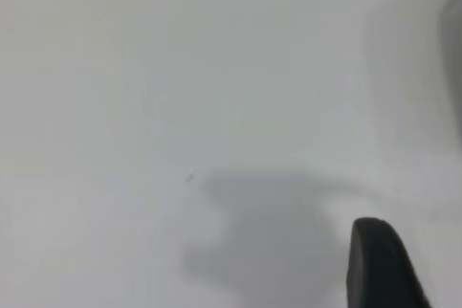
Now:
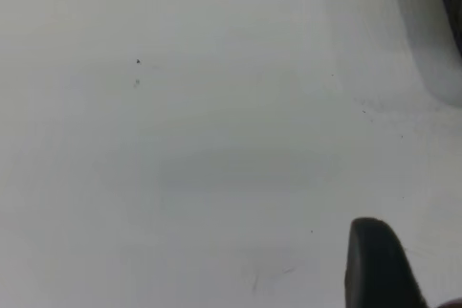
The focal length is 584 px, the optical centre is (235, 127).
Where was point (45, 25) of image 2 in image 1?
[101, 141]
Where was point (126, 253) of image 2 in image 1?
out of view
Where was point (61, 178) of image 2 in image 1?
[140, 305]
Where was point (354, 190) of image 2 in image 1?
out of view
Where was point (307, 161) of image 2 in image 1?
hidden
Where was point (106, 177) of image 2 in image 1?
[179, 303]
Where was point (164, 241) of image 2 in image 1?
out of view
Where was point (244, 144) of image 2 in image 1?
[299, 266]
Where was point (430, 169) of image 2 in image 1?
out of view
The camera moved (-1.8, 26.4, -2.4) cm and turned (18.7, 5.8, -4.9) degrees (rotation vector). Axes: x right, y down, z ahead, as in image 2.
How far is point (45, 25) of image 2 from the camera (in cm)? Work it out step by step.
Match in image 1: (101, 141)
Lens distortion: small
With the camera's turn undone = (101, 141) rotated by (-18.7, -5.8, 4.9) degrees = (17, 328)
Disparity in y = 328 − 25 = 303 px
Pixels from centre = 328 − 127 = 201 px
Depth = (focal length × move down − pixels from centre × move ahead) / disparity = (584 × 26.4 − 201 × (-2.4)) / 303 = (15417.6 − (-482.4)) / 303 = 15900 / 303 = 52.5 cm
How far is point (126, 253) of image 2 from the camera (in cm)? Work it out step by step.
Match in image 1: out of view, so can't triangulate
Estimated depth ≈ 42.6 cm
